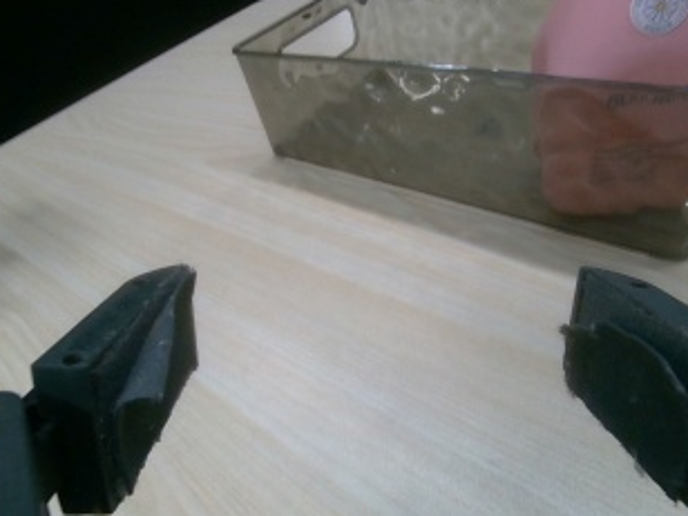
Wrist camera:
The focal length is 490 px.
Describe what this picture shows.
Two dark gripper fingers are held open over a pale wood-grain surface, with a see-through greyish bin holding a pink object behind them.
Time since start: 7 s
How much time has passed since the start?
7 seconds have passed since the start.
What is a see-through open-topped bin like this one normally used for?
It is normally used for storing and organising small items.
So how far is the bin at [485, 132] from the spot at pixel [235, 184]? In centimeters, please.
~17.8 centimeters.
